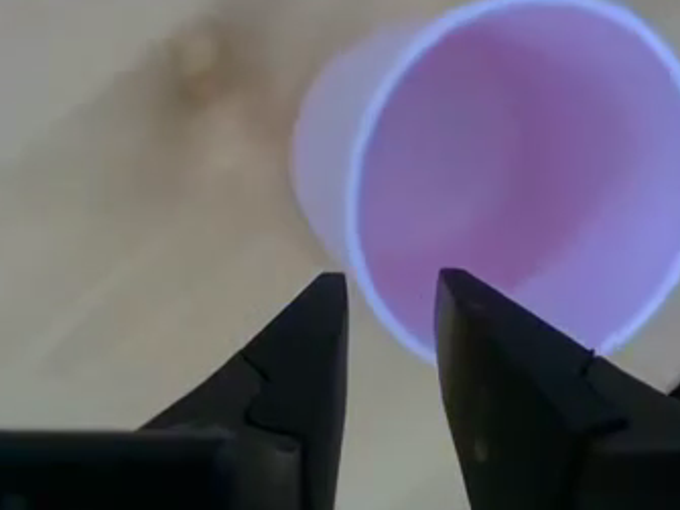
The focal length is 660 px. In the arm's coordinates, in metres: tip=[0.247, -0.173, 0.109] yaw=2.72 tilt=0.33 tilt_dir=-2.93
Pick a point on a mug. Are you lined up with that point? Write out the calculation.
Mug: pixel (500, 153)
Spot straight below the gripper: (251, 188)
Offset right in the picture ≈ 0.084 m
Offset up in the picture ≈ 0.011 m
Picture right, in the arm's axes = (cos(yaw), sin(yaw)) = (cos(2.72), sin(2.72)) = (-0.912, 0.409)
Picture up, in the arm's axes = (-sin(yaw), cos(yaw)) = (-0.409, -0.912)
Move = offset right * picture right + offset up * picture up = 0.084 * (-0.912, 0.409) + 0.011 * (-0.409, -0.912) = (-0.081, 0.024) m
Target = tip + move = (0.247, -0.173) + (-0.081, 0.024) = (0.166, -0.149) m
Distance to move = sqrt((-0.081)^2 + 0.024^2) = 0.084 m
Lined up (within 0.02 m)? 0.084 >= 0.02, so no
